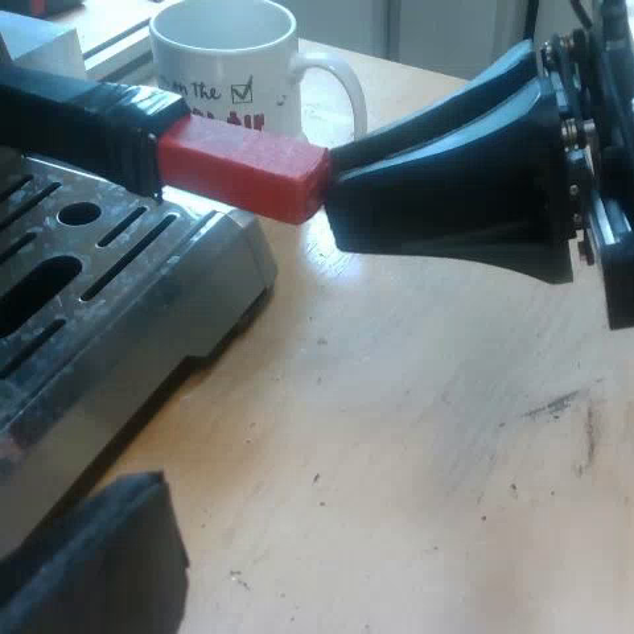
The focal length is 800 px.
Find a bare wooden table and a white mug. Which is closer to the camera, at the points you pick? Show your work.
Bare wooden table: at (436, 423), depth ≈ 37.2 cm
White mug: at (231, 65), depth ≈ 43.2 cm
Comparison: 37.2 < 43.2
Closer to the camera: bare wooden table
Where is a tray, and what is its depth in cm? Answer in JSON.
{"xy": [106, 291], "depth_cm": 33.8}
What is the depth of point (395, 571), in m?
0.314
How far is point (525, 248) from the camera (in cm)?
23.0
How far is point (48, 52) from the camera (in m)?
0.469
